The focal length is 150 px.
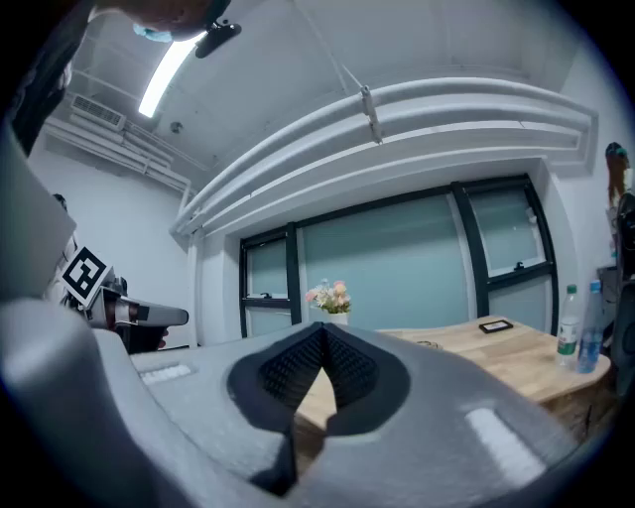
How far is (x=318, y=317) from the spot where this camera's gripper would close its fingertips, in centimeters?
146.2

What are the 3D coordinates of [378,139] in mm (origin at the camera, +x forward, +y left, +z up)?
(845, -396, 754)

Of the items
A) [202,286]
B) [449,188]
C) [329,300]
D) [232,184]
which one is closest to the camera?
[329,300]

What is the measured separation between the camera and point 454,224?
1.019 meters

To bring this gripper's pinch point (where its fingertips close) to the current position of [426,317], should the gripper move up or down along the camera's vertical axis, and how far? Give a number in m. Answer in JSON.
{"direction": "down", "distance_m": 0.490}

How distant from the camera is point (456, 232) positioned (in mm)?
1006

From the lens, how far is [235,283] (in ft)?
6.084

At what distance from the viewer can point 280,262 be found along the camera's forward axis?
1743 mm

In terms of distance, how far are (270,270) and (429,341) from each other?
1.690 m

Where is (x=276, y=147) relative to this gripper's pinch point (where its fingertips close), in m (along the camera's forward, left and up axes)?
(0.783, 0.292, 0.760)

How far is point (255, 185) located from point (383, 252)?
1303 millimetres

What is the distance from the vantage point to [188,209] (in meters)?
1.450

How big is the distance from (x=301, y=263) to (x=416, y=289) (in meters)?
1.139

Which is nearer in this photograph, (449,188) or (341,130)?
(341,130)

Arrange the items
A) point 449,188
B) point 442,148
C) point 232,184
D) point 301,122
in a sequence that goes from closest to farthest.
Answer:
point 301,122 → point 442,148 → point 449,188 → point 232,184

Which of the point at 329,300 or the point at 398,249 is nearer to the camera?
the point at 329,300

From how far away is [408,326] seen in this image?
1.068 metres

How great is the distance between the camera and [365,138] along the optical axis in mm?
861

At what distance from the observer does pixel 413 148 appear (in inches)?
36.01

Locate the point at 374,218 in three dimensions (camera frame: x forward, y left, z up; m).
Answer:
(1.354, -0.513, 0.300)

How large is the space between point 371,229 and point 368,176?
1.588 feet

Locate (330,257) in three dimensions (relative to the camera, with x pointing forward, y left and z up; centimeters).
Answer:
(148.6, -10.8, -6.9)

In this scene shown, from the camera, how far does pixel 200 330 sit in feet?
5.940

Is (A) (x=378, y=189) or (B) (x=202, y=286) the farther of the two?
(B) (x=202, y=286)

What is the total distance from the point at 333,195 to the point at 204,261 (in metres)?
2.167

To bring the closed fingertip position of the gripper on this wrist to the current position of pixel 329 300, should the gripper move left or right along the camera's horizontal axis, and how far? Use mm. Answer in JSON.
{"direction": "right", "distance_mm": 41}

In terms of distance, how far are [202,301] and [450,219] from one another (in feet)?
10.535
